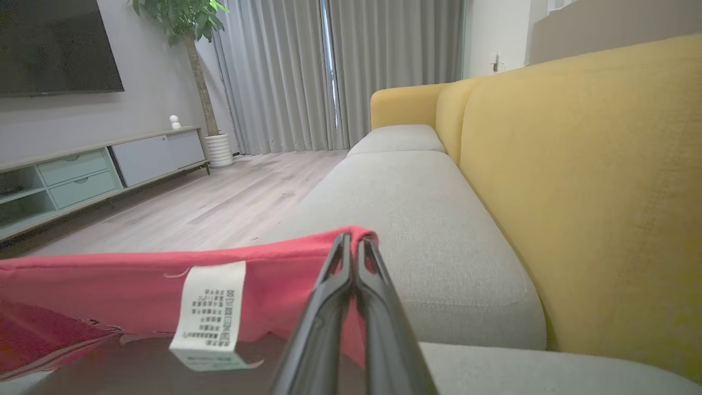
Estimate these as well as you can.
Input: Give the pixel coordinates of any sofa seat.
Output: [416, 220]
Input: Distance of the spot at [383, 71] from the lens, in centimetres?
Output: 309
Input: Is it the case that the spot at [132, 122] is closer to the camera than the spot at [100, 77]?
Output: no
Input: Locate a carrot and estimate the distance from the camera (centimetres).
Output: not in the image
